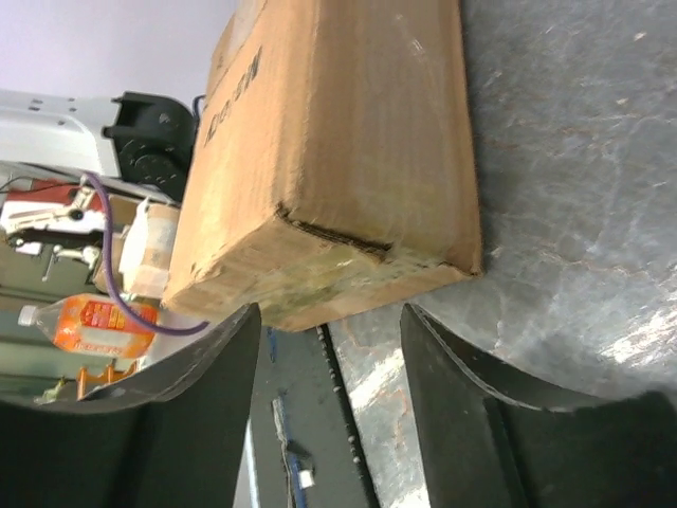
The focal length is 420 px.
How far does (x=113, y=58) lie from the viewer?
62.9 centimetres

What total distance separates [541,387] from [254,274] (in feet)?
0.43

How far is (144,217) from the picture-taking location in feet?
2.26

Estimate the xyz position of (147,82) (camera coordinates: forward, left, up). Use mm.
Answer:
(664, 306, 280)

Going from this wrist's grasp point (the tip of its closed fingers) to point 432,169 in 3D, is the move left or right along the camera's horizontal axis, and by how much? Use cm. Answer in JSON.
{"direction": "right", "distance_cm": 4.2}

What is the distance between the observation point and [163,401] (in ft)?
0.22

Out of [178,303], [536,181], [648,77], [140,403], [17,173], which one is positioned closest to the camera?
[140,403]

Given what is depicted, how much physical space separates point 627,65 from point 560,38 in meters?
0.04

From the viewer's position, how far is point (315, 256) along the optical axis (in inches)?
6.43

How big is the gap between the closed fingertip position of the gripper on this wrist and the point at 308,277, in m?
0.04

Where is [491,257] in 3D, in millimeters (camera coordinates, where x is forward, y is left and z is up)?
(186, -70, -1)

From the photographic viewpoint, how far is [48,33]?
1.920 feet

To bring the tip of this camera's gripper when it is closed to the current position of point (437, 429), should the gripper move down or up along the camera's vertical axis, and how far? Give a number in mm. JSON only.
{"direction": "down", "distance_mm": 21}

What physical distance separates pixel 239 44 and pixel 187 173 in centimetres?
18.5

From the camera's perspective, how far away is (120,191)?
74.7 centimetres

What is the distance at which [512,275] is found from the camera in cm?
17.5

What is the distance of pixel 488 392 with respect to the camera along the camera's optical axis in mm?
73

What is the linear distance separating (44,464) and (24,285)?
5.09 meters

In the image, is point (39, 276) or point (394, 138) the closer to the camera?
point (394, 138)

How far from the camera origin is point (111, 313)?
686mm

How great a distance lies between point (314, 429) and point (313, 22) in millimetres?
227

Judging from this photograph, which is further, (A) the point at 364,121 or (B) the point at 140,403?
(A) the point at 364,121

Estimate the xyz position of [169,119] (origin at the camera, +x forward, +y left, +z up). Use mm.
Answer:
(397, 161, 131)

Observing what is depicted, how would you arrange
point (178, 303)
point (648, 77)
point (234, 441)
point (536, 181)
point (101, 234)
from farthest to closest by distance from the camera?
1. point (101, 234)
2. point (178, 303)
3. point (536, 181)
4. point (648, 77)
5. point (234, 441)

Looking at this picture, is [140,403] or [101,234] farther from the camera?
[101,234]

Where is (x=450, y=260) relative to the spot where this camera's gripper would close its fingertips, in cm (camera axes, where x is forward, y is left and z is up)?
(2.2, -4.9, 1.8)

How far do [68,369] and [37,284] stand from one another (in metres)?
0.98
